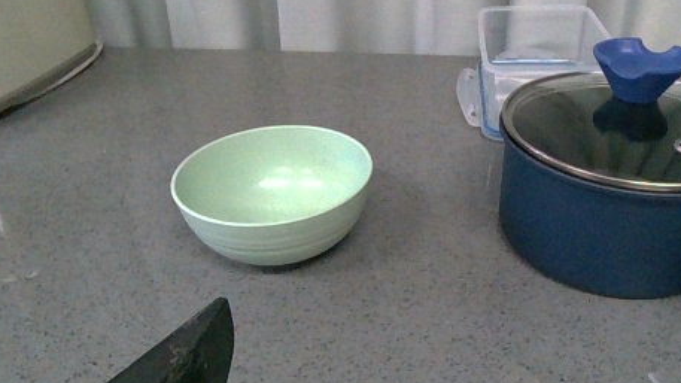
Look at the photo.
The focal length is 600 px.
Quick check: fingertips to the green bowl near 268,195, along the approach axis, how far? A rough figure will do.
0.32 m more.
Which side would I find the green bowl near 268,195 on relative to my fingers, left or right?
Easy: left.
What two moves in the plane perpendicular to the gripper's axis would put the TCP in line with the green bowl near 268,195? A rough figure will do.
Shift 0.12 m left and 0.17 m down.
